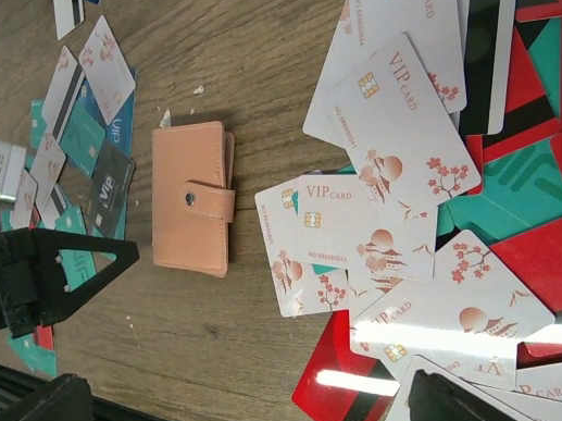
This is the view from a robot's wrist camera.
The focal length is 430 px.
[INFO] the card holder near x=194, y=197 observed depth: 30 centimetres
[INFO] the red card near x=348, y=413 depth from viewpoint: 26 centimetres
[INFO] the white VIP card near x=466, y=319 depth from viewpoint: 21 centimetres
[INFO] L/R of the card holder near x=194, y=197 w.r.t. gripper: left
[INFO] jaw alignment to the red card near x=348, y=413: 6 centimetres to the right / 13 centimetres down
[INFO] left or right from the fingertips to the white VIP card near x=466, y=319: right
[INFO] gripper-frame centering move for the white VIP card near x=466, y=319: 11 centimetres to the right / 5 centimetres down
